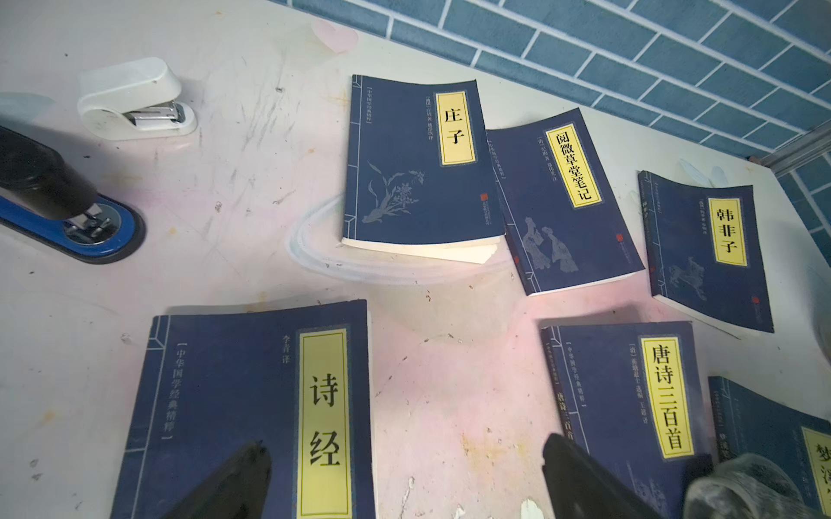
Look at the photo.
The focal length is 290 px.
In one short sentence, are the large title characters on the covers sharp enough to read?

Yes, most of the large title characters are clear enough to read.

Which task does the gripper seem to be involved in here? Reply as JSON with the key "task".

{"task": "picking up or arranging books on a table"}

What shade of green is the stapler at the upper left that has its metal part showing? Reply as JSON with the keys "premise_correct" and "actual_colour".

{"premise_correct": false, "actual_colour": "white"}

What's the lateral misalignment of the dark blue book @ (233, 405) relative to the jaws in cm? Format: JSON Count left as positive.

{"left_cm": 9.7}

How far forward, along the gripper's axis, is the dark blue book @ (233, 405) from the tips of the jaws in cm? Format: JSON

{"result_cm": 5.4}

